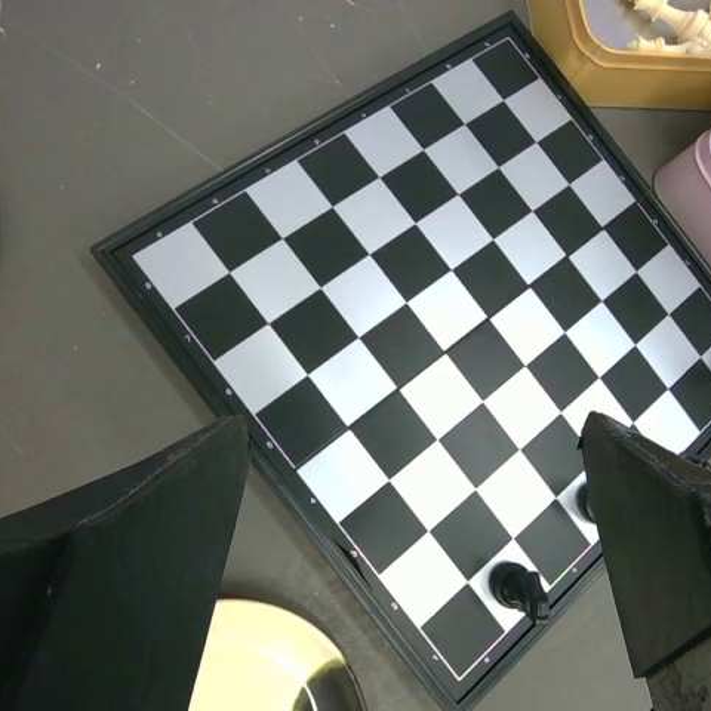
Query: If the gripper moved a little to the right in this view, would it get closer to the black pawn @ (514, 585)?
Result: yes
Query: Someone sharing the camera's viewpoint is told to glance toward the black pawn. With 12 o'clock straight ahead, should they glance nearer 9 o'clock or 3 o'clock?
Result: 3 o'clock
